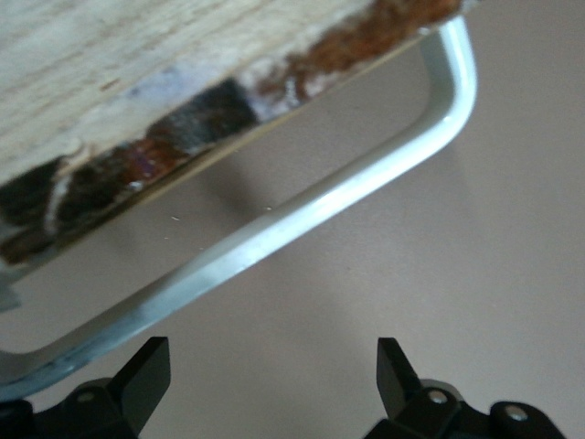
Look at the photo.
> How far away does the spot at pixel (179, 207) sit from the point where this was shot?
about 23.3 cm
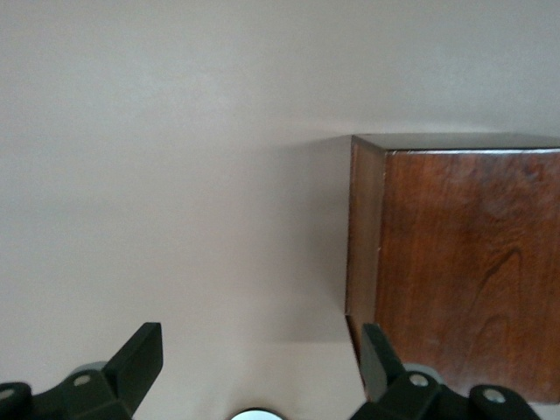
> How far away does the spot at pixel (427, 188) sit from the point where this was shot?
about 36.9 cm
